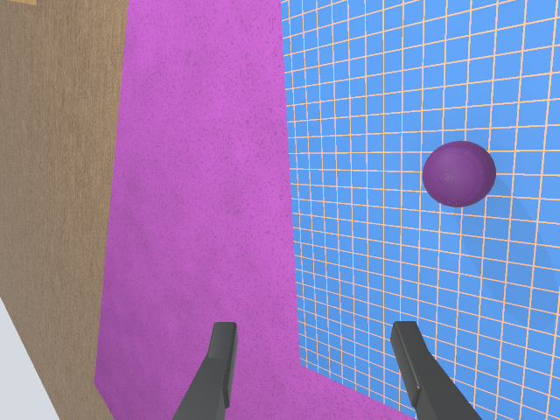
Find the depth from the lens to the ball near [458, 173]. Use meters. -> Roughly 0.201 meters.
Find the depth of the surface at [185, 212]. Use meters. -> Roughly 0.460 meters.
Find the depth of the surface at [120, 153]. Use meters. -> Roughly 0.544 meters.
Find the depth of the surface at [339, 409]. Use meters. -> Roughly 0.350 meters.
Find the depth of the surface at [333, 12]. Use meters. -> Roughly 0.273 meters.
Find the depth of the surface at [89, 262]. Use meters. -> Roughly 2.420 meters.
